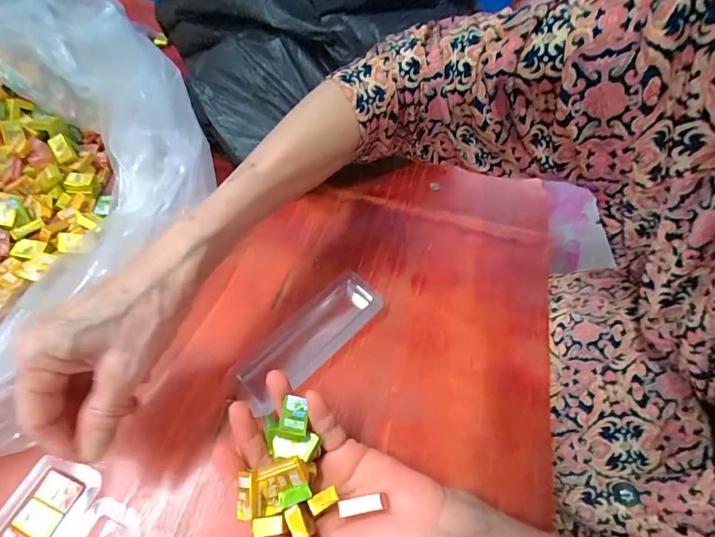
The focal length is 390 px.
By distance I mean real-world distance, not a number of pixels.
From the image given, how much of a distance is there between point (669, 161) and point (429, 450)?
229 mm

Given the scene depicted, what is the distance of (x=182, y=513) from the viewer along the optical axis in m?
0.238

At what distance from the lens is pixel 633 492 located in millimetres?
278

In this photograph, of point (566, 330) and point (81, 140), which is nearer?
point (566, 330)

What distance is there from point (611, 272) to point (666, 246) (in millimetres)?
154

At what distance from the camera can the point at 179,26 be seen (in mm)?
435

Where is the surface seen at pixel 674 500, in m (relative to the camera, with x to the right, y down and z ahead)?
(0.202, 0.149, 0.261)

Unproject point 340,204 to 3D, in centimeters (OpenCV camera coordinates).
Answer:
(-1.9, -6.7, 41.2)

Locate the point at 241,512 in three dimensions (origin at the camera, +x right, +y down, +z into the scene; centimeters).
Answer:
(-6.7, 13.9, 21.5)

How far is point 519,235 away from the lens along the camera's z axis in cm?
40.6

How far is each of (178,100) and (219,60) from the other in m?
0.061

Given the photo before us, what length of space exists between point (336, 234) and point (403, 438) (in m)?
0.196

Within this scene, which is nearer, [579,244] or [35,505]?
[35,505]

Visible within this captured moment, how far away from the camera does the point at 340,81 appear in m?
0.257

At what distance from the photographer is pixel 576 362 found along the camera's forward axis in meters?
0.327

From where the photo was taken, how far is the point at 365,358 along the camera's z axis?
313 millimetres

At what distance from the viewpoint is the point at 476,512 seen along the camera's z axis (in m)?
0.225

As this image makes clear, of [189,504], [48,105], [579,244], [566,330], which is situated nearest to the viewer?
[189,504]

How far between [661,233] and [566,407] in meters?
0.147

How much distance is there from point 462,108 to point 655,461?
0.275 meters

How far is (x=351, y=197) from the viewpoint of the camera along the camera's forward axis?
1.376 feet

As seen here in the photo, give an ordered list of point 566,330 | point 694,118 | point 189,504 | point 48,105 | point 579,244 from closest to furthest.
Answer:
1. point 694,118
2. point 189,504
3. point 566,330
4. point 48,105
5. point 579,244

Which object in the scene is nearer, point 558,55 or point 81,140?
point 558,55
